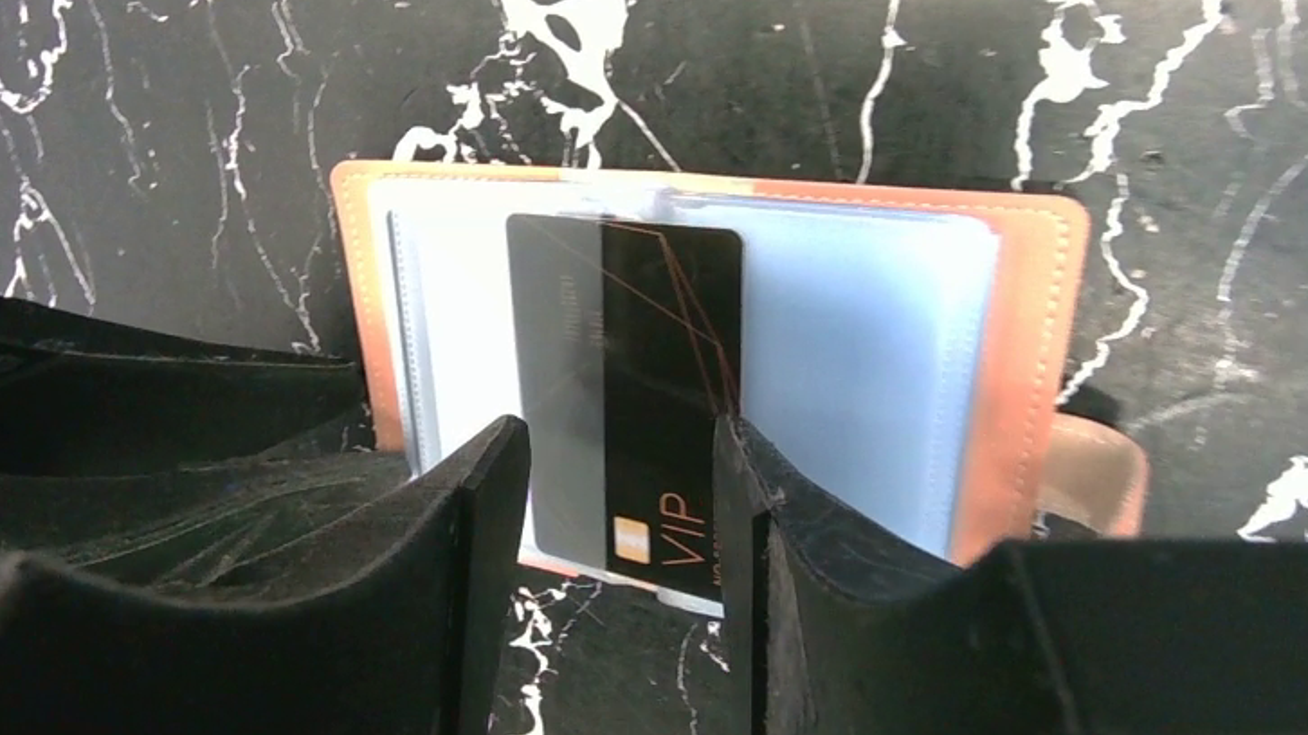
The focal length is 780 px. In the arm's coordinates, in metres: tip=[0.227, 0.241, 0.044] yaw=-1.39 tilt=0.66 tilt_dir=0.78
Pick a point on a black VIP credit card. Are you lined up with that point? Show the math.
Black VIP credit card: at (626, 305)
Going straight down, the gripper lands at: (658, 392)
Error right in the image ~ -0.008 m
Error up in the image ~ 0.019 m
Image right, in the arm's axes = (cos(yaw), sin(yaw)) = (cos(-1.39), sin(-1.39)) = (0.180, -0.984)
Image up, in the arm's axes = (-sin(yaw), cos(yaw)) = (0.984, 0.180)
Move = error right * image right + error up * image up = -0.008 * (0.180, -0.984) + 0.019 * (0.984, 0.180) = (0.017, 0.011) m
Goal = tip + move = (0.227, 0.241) + (0.017, 0.011) = (0.244, 0.252) m
Length of the move = sqrt(0.017**2 + 0.011**2) = 0.02025 m
Lined up (within 0.02 m)? 0.02025 >= 0.02, so no
